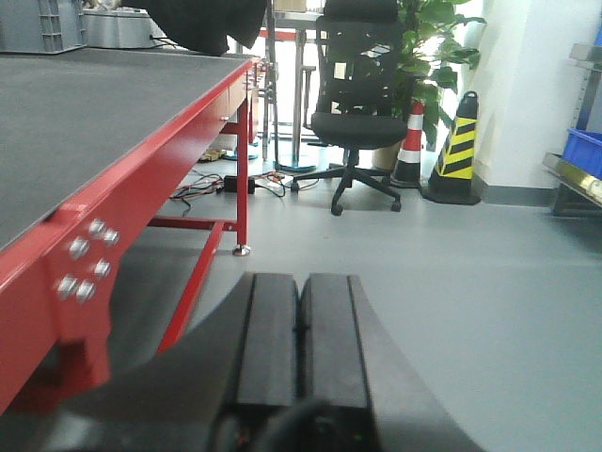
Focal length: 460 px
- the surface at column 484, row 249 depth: 2.131 m
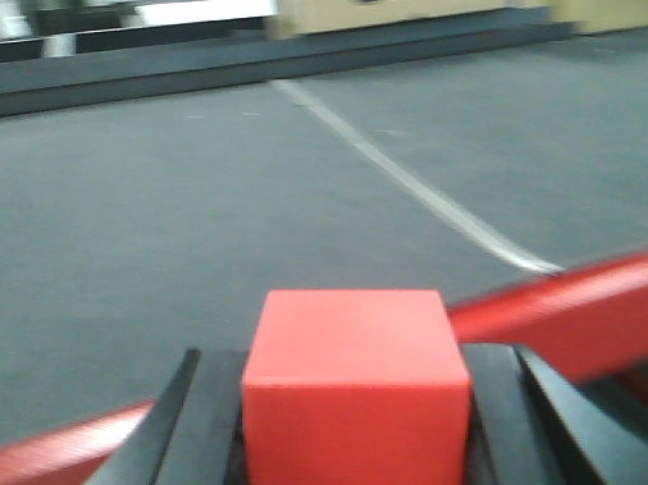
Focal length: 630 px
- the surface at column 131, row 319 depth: 0.562 m
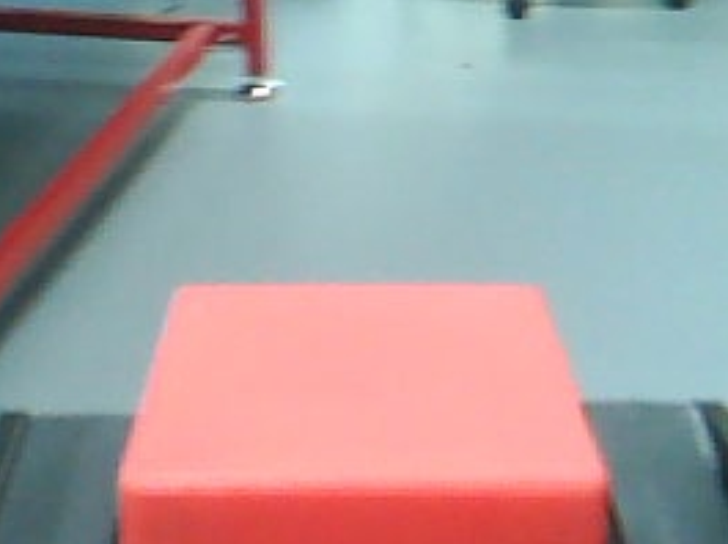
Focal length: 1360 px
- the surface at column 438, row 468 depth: 0.093 m
